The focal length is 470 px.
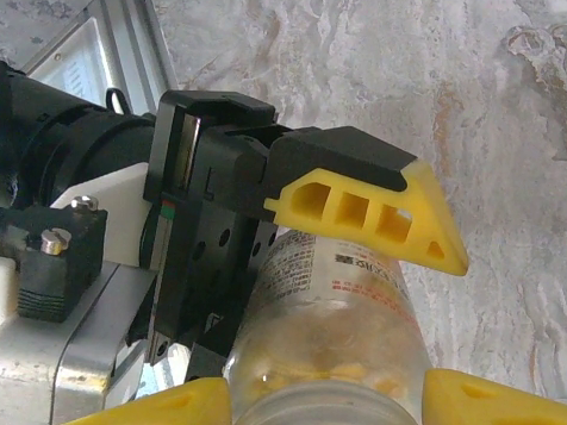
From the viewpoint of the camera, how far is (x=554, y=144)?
28.2 cm

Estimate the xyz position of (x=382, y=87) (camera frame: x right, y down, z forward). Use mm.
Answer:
(77, -97, 357)

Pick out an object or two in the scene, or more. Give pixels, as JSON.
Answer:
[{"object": "clear plastic capsule bottle", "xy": [332, 319]}]

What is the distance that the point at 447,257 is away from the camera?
0.446 feet

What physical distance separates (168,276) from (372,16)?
1.012 feet

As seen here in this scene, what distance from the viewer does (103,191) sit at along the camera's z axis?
12.8cm

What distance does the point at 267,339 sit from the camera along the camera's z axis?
10.2 cm

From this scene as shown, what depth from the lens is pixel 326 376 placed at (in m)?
0.087

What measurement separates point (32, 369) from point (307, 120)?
12.82 inches

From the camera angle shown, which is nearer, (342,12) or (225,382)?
(225,382)

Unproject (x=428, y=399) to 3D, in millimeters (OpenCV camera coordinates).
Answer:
(28, 36, 86)

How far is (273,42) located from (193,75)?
0.095m

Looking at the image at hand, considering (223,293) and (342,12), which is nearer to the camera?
(223,293)

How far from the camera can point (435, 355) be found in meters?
0.296

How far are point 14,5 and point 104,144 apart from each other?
523 millimetres

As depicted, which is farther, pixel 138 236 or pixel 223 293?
pixel 223 293

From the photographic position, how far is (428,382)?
0.086 metres

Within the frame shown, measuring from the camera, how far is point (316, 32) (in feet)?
1.322
